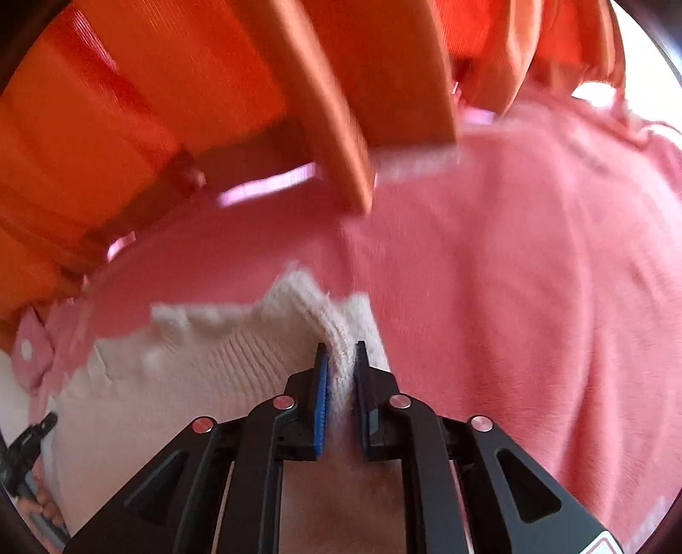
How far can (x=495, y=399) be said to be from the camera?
11.3 centimetres

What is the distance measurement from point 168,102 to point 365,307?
11.33 inches

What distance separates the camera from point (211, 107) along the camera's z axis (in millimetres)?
201

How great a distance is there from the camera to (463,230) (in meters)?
0.179

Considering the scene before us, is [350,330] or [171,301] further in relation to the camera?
[171,301]

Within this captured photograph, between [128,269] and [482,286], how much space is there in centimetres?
46.4

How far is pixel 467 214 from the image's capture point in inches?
7.32

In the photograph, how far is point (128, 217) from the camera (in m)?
0.303

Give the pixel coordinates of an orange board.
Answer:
[341, 106]

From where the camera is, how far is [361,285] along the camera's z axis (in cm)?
17.9

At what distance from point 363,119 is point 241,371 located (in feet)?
0.844

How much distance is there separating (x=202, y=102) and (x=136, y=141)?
11.0cm

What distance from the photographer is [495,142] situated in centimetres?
22.9

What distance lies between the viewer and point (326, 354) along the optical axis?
11.4 cm

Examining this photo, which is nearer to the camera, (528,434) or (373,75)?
(528,434)

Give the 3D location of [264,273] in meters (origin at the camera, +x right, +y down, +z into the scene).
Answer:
(-0.062, -0.012, 0.213)

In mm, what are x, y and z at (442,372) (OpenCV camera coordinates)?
(56, 47, 131)

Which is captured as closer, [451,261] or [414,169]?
[451,261]
